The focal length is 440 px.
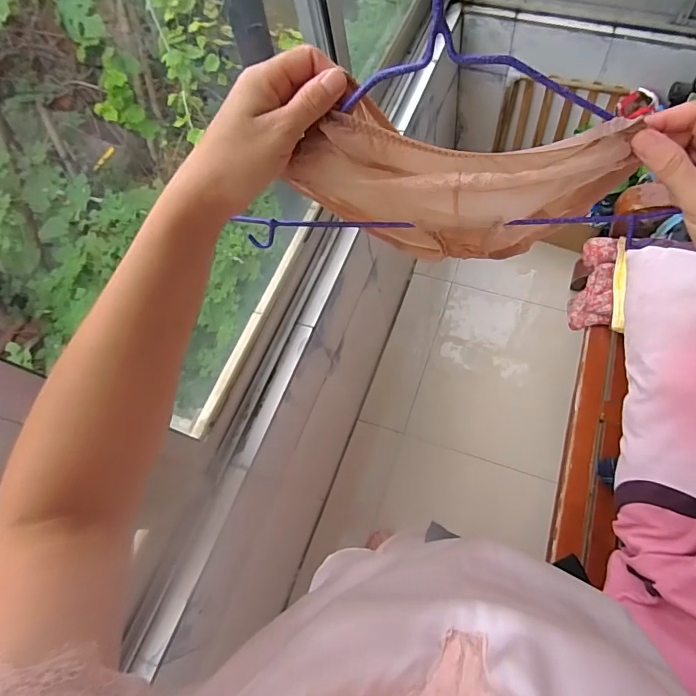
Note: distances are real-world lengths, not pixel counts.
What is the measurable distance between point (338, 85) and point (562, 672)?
0.365m

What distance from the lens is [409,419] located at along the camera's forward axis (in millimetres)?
1489

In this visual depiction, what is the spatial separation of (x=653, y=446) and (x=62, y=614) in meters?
0.868

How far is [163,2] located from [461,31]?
97.9 centimetres

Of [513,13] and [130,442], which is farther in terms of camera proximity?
[513,13]

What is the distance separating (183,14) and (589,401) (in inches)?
69.05

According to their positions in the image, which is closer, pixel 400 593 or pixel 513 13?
pixel 400 593

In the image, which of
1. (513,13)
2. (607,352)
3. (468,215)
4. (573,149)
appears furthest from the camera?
(513,13)

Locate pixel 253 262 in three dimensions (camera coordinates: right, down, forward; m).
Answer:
(-0.417, -0.415, 2.114)

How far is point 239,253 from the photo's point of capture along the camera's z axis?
6.906 feet

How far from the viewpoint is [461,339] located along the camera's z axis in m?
1.575

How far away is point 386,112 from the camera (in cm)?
113.9

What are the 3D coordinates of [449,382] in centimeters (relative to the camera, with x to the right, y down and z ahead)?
(36.1, 10.8, 149.2)

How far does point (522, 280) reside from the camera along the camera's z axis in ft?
5.482

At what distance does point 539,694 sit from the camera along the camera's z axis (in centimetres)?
21.6

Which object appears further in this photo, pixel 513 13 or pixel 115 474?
pixel 513 13

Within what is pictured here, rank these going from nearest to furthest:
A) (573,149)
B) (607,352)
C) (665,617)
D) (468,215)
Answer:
(573,149) < (468,215) < (665,617) < (607,352)

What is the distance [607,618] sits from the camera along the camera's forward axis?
34.2 centimetres

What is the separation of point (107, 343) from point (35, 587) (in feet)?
0.434

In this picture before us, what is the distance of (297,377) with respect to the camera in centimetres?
94.2

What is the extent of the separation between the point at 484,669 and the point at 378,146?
1.070 feet

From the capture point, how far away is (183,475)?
79.4 centimetres

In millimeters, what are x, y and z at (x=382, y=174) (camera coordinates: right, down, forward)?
(28, -133, 324)
